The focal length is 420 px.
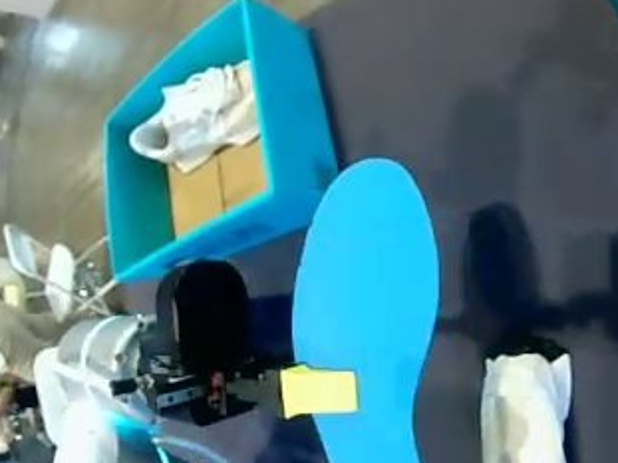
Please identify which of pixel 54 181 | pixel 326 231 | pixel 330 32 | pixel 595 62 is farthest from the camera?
pixel 54 181

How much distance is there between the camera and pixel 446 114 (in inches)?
18.40

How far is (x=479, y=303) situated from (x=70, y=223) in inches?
132.11

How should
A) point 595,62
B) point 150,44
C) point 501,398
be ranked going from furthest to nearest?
point 150,44
point 595,62
point 501,398

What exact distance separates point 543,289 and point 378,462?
0.941 feet

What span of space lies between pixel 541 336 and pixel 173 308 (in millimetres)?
358

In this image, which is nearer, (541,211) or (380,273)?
(380,273)

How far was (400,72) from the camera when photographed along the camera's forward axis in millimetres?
506

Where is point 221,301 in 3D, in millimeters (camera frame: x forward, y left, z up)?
(290, 62, -47)

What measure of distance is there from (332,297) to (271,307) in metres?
0.392

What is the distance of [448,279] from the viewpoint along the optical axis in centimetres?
45.2

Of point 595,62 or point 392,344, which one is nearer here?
point 392,344

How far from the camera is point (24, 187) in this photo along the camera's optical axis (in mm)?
3976

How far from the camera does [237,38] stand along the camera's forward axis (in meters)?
0.569

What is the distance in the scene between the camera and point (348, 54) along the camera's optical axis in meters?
0.555

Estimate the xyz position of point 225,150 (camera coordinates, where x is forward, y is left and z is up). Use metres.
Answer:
(0.681, 0.139, 0.138)

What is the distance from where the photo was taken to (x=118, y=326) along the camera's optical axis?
0.337 m

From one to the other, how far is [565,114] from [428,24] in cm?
21.2

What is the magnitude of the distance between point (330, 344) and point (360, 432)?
0.052 meters

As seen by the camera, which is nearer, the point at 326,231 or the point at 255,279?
the point at 326,231

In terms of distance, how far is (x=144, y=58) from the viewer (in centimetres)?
247.4

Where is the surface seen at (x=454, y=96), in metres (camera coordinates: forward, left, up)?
(0.462, -0.164, 0.168)

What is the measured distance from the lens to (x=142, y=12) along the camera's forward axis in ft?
8.571
